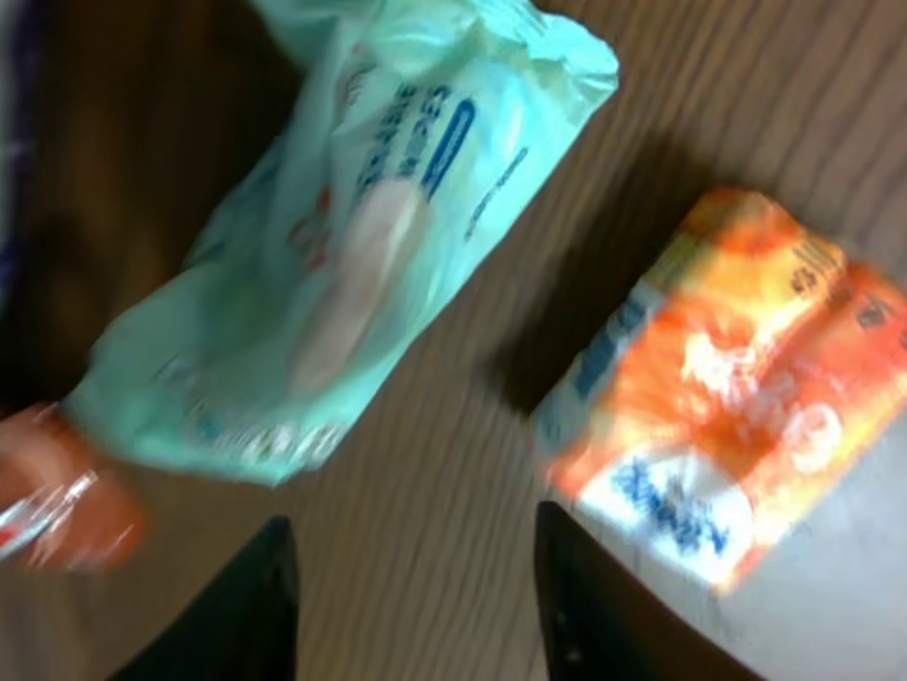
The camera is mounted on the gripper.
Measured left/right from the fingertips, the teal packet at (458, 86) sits 0.009 metres to the right.
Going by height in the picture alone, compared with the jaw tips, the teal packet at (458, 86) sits higher.
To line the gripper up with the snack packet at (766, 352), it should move 0.075 metres to the right and 0.016 metres up.
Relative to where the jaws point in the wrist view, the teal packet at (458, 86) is 0.067 metres up.
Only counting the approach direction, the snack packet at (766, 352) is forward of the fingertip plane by 0.041 metres.
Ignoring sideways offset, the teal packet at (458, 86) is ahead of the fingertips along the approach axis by 0.037 metres.
